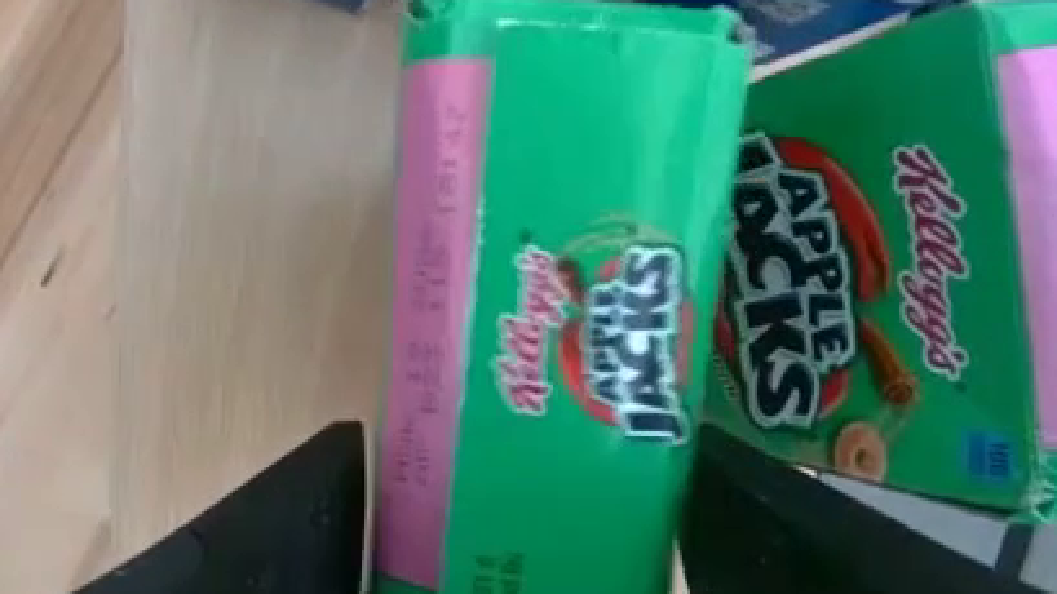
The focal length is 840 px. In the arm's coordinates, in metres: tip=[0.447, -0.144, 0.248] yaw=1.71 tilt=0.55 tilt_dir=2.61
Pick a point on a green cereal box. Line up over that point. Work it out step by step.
Green cereal box: pixel (533, 339)
Spot straight below the gripper: (520, 458)
Error right in the image ≈ -0.009 m
Error up in the image ≈ 0.015 m
Image right, in the arm's axes = (cos(yaw), sin(yaw)) = (cos(1.71), sin(1.71)) = (-0.139, 0.990)
Image up, in the arm's axes = (-sin(yaw), cos(yaw)) = (-0.990, -0.139)
Move = error right × image right + error up × image up = -0.009 × (-0.139, 0.990) + 0.015 × (-0.990, -0.139) = (-0.014, -0.011) m
Target = tip + move = (0.447, -0.144) + (-0.014, -0.011) = (0.433, -0.155) m
Length of the move = √((-0.014)² + (-0.011)²) = 0.018 m
Already lined up (within 0.02 m)? 0.018 < 0.02, so yes
